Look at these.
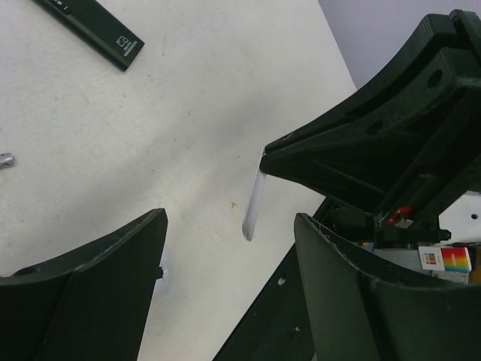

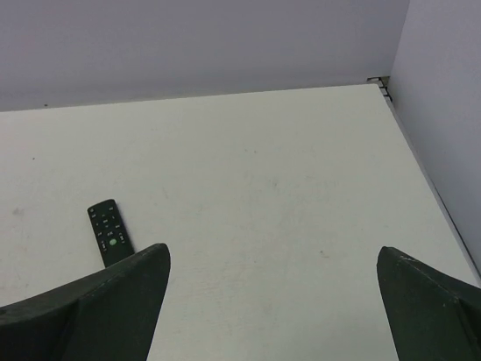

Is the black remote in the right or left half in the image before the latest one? left
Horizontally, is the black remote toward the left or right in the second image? left
